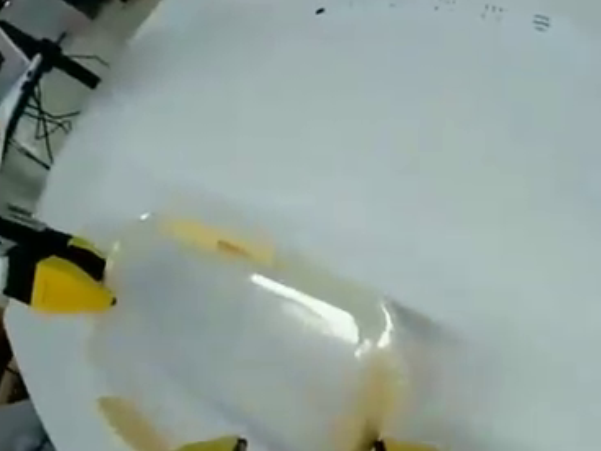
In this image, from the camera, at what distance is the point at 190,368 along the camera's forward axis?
23.2cm

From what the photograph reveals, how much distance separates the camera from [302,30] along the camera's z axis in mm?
318

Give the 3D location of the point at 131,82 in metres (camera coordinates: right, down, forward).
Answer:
(-0.268, -0.244, 0.482)

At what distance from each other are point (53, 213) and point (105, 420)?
0.375m

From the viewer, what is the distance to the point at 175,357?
243 mm

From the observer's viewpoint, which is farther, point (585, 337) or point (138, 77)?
point (138, 77)

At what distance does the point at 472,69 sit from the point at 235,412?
0.297 meters

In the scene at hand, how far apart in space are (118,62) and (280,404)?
0.686 meters

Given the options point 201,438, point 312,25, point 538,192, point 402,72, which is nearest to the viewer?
point 538,192

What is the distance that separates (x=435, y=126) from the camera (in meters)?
0.213

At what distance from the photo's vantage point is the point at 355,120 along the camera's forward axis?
243 millimetres

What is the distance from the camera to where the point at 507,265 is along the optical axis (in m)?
0.163

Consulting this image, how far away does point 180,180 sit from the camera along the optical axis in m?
0.312

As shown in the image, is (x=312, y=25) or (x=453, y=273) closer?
(x=453, y=273)

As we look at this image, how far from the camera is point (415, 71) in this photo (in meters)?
0.237

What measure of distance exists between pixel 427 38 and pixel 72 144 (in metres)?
0.592

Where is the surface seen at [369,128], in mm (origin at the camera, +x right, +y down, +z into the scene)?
(48, -70, 235)

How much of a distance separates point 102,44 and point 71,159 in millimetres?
3545

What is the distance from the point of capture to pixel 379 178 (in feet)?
0.714

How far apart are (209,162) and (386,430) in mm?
253

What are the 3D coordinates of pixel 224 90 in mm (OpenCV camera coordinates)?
(-77, -142, 333)

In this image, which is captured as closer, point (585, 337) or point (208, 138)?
point (585, 337)

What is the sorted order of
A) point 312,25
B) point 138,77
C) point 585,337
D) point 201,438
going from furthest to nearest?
point 138,77
point 312,25
point 201,438
point 585,337
